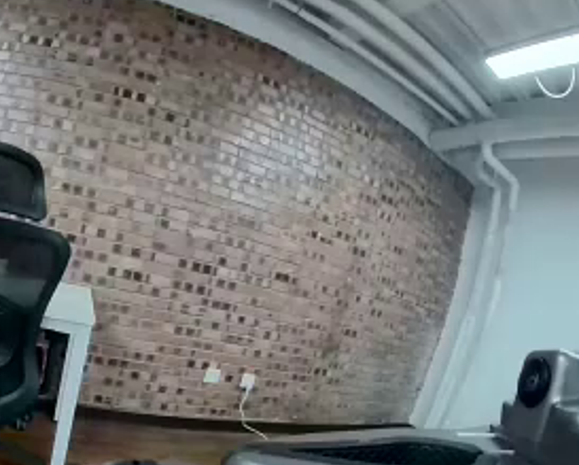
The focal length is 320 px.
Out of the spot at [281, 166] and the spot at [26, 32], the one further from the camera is the spot at [281, 166].
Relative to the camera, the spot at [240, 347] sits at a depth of 1.83 metres.
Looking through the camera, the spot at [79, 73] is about 1.33 metres away.
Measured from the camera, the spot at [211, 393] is 1.73 metres away.
